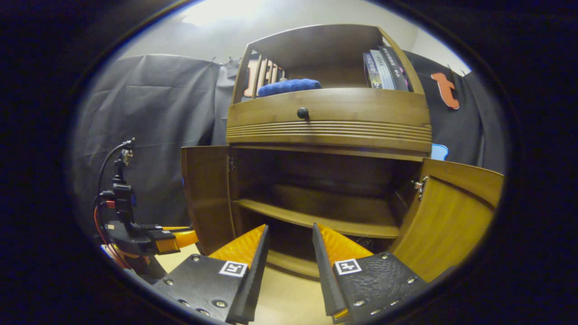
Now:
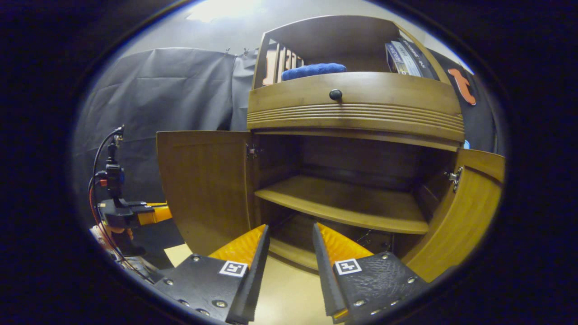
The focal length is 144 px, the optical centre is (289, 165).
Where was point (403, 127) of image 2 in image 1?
[365, 141]
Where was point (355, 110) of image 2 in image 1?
[320, 127]
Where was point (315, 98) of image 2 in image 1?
[286, 115]
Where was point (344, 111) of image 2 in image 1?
[310, 128]
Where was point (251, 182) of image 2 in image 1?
[232, 192]
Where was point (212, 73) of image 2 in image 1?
[197, 83]
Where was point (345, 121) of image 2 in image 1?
[311, 137]
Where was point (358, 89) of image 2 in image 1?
[324, 106]
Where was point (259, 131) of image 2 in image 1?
[237, 145]
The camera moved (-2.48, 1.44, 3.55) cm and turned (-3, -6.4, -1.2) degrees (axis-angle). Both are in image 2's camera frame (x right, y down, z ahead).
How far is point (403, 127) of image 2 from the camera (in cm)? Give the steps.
Match in image 1: (365, 141)
Lens distortion: too large to triangulate
Depth by eye ≈ 18.0 cm
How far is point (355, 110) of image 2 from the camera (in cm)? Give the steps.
Match in image 1: (320, 127)
Lens distortion: too large to triangulate
Depth by eye ≈ 23.0 cm
